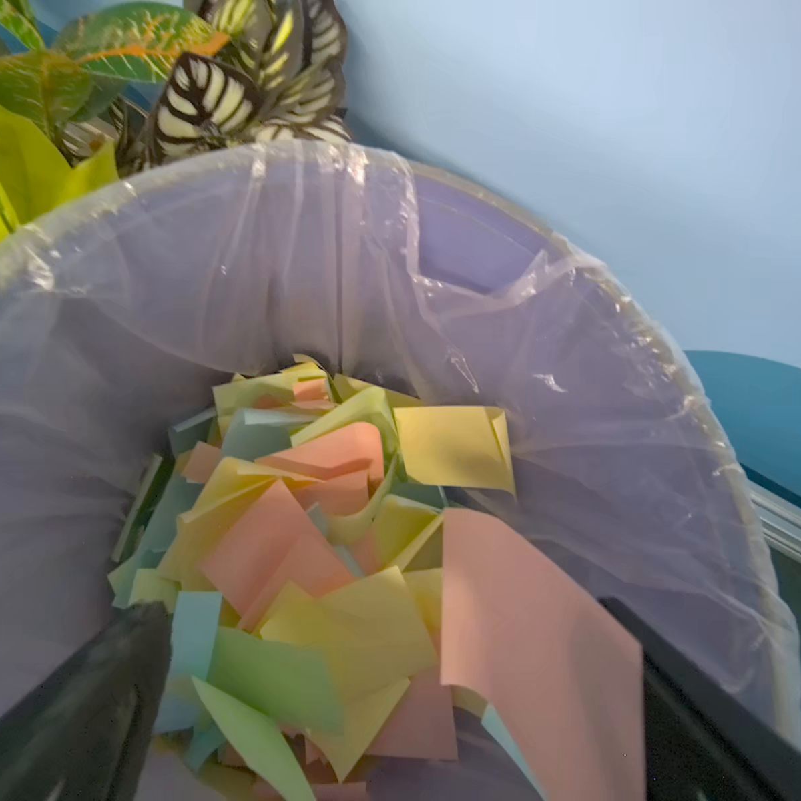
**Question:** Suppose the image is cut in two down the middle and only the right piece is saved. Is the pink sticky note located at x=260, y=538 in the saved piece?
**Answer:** no

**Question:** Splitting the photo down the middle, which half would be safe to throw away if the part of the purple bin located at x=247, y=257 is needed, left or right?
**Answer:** right

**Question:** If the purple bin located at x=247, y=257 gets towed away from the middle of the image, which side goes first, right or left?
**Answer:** left

